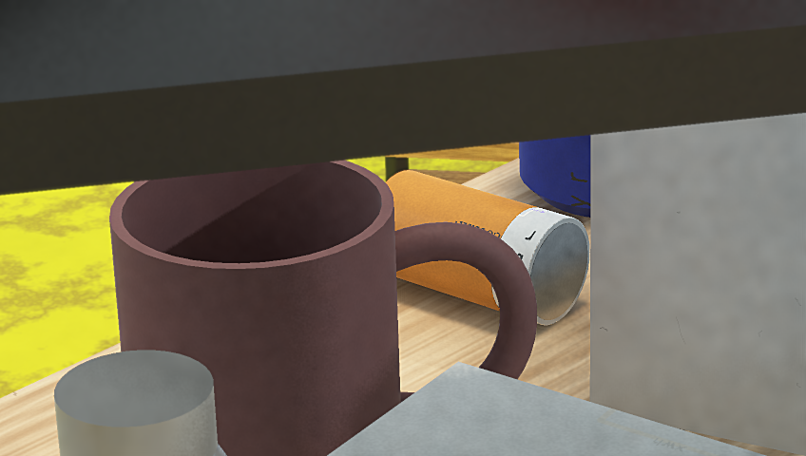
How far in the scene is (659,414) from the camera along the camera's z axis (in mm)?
672

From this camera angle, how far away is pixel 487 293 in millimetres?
723

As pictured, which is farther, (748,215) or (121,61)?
(748,215)

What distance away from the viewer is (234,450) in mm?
602

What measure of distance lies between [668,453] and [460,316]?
0.239 metres

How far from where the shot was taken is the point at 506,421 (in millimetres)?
514

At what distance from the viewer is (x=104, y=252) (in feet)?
7.651

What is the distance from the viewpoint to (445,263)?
72.9 cm

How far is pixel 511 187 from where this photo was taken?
81.9 cm

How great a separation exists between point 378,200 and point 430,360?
0.335ft

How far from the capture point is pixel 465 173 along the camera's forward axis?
2.062 metres

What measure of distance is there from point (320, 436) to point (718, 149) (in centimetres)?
12.7

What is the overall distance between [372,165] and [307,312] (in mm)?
1912

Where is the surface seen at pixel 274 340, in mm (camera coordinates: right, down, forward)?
(-31, 27, 590)

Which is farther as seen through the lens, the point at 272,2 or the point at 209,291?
the point at 209,291

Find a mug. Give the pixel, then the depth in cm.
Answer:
[295, 316], 58.8 cm

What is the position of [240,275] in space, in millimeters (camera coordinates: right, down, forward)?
(-38, 11, 581)
